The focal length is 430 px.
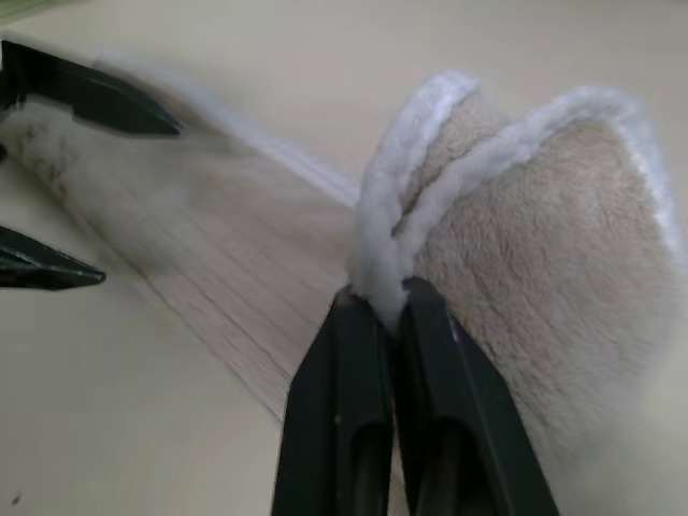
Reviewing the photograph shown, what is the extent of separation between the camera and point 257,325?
0.174 meters

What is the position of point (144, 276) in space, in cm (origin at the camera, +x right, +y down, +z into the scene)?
(-8.8, 0.9, 19.1)

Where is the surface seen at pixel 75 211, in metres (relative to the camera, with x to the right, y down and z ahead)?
(-0.135, -0.024, 0.217)

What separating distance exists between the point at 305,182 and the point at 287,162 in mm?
17

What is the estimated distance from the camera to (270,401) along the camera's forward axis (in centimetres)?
15.7

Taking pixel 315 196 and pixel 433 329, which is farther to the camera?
pixel 315 196

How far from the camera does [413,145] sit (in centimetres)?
8.7

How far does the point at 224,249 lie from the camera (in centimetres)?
19.5

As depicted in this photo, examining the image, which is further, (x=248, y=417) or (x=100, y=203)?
(x=100, y=203)

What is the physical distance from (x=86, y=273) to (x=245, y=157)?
0.358 feet

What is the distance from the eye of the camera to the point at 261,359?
16.6cm

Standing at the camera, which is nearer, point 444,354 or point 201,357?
point 444,354

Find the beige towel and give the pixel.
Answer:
(536, 235)

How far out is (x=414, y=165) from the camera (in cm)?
8.7

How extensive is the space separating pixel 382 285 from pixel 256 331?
0.350 ft

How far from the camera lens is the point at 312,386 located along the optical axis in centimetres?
6.5

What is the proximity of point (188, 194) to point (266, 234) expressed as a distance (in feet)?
0.166

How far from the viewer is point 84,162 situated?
9.08 inches
